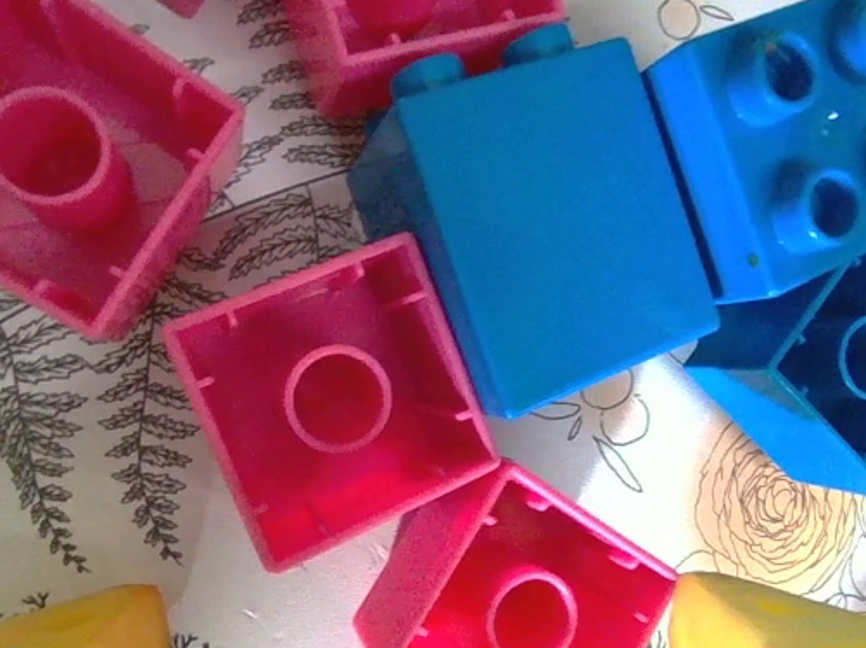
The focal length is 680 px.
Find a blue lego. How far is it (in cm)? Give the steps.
Position in the image: (808, 154)
Edge pixels: (767, 13), (851, 259)
Span in pixels = √((851 − 767)² + (259 − 13)²) = 260 px
True span ≈ 3.1 cm
Depth = focal length × true span / span in pixels = 680 × 3.1 / 260 = 8.1 cm
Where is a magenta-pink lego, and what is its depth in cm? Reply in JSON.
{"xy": [25, 137], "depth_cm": 7.8}
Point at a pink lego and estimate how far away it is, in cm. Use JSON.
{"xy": [512, 612], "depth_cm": 9.4}
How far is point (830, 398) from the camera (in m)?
0.10
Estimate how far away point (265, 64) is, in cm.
10.1
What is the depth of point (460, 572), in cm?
9.4
